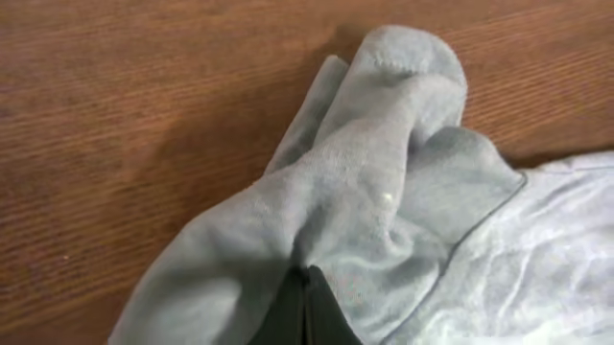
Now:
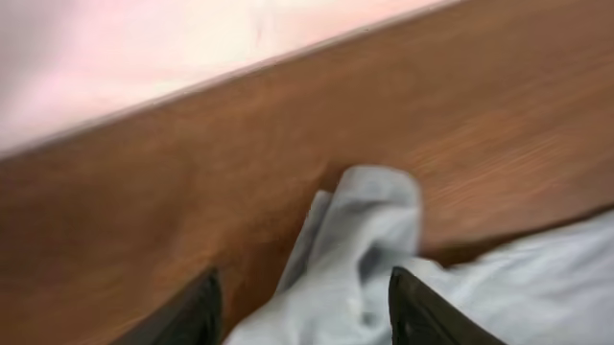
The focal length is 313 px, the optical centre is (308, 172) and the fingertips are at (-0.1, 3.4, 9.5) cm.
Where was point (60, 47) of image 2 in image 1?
out of view
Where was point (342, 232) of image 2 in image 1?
[365, 107]
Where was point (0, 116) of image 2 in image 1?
out of view
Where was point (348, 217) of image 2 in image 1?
[374, 90]
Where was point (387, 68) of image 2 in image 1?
out of view
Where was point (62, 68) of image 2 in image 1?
out of view
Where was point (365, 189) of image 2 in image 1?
[398, 55]
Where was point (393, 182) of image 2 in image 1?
[435, 51]
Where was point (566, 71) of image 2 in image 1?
out of view
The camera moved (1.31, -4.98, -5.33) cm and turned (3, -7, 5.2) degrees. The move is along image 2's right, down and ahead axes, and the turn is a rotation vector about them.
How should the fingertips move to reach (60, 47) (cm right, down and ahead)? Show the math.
Same point in image 1: out of view, so can't triangulate
Depth by eye: about 13.9 cm
Right of the camera: about -11.2 cm
Down from the camera: about -5.7 cm
From the fingertips = (right, down, depth) - fingertips = (-11.2, -5.7, 13.9) - (-0.1, 3.4, 9.5) = (-11.1, -9.1, 4.4) cm
Would the fingertips close on that exact spot? no
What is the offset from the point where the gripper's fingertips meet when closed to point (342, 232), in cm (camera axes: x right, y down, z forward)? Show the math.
Same point in image 1: (365, 107)
Lens distortion: small
Corrected for the turn = (365, 107) rotated by (-3, 7, -5.2) degrees = (399, 116)
Parallax in y = 116 - 232 = -116 px
Pixels from centre = 116 - 172 = -56 px
Depth = (focal length * move down - pixels from centre * move ahead) / parallax = (313 * (-4.98) - (-56) * (-5.33)) / (-116) = (-1558.74 - 298.48) / (-116) = -1857.22 / (-116) = 16.0 cm
Right of the camera = (x - centre x) * depth / focal length = (342 - 308) * 16.0 / 313 = 1.7 cm
Down from the camera = (y - centre y) * depth / focal length = (232 - 172) * 16.0 / 313 = 3.1 cm
From the fingertips = (right, down, depth) - fingertips = (1.7, 3.1, 16.0) - (-0.1, 3.4, 9.5) = (1.8, -0.3, 6.5) cm
Would the fingertips close on that exact spot? no
